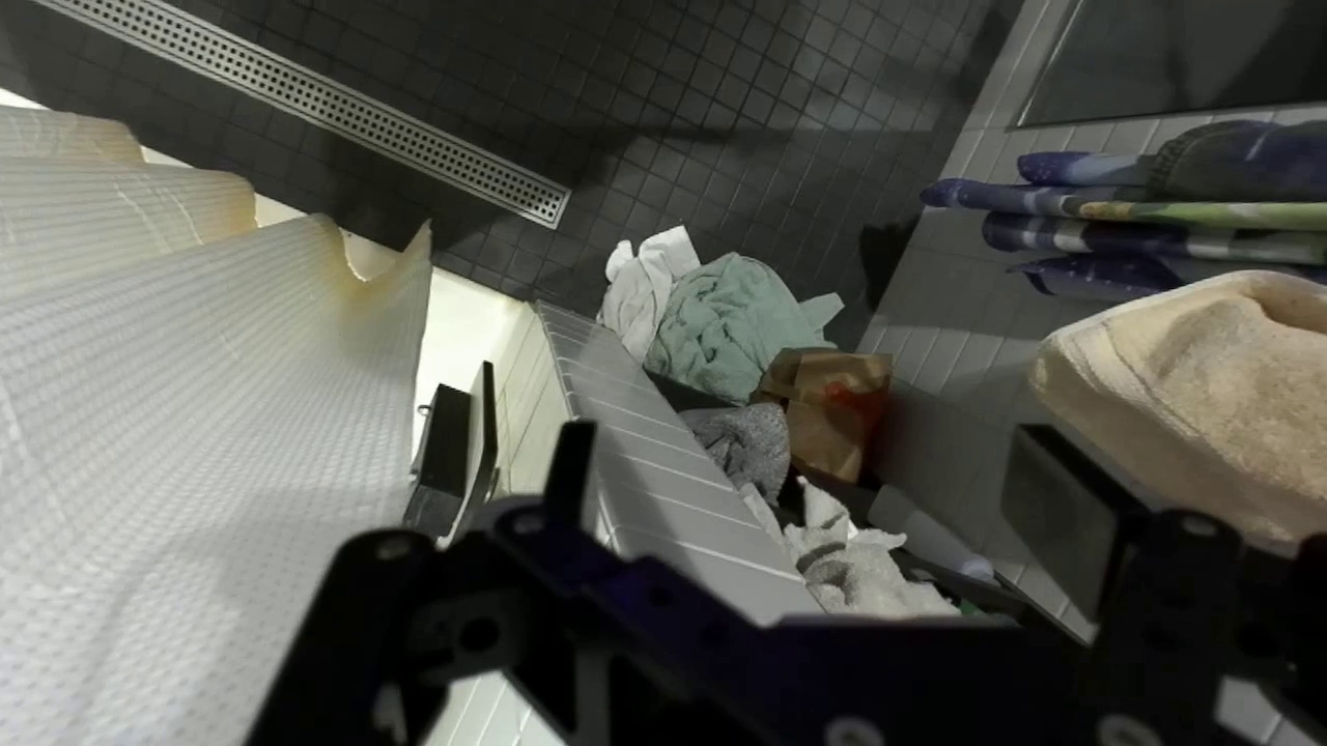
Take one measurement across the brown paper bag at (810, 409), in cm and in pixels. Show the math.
Physical size ≈ 20.6 cm
Edge pixels: (753, 398), (879, 424)
Apparent size = √((879 - 753)² + (424 - 398)²) = 129 px
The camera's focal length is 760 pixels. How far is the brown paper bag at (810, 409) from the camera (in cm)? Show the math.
Distance = focal length · physical size / apparent size = 760 · 20.6 / 129 = 121.4 cm
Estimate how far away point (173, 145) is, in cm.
113.9
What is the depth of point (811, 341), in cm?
134.3
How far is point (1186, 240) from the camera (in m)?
0.705
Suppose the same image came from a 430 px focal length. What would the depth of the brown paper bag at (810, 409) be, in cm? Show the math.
Distance = focal length · physical size / apparent size = 430 · 20.6 / 129 = 68.7 cm
